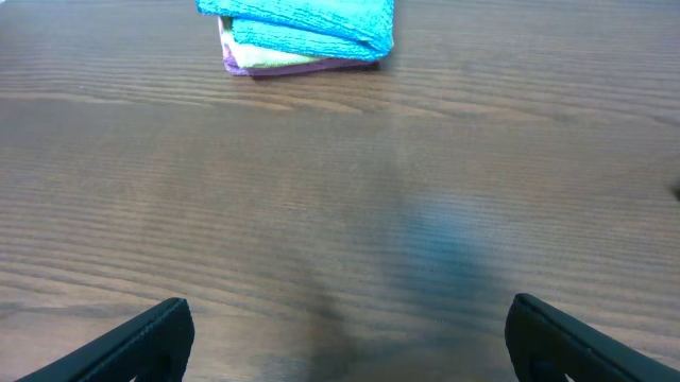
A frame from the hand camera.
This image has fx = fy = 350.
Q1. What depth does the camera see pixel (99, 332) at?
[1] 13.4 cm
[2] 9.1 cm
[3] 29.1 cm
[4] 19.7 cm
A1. 4

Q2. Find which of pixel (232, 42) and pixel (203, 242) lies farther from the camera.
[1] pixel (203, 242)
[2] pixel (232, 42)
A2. 2

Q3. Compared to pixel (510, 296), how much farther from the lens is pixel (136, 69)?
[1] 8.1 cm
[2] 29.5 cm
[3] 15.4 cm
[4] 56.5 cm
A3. 3

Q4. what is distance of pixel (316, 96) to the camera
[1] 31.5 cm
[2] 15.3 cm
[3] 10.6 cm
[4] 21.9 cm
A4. 1

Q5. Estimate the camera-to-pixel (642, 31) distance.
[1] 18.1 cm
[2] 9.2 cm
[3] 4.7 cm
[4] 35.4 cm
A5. 4

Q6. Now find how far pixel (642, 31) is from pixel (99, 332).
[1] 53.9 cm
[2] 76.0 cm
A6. 1

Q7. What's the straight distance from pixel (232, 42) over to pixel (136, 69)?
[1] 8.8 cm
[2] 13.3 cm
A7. 2

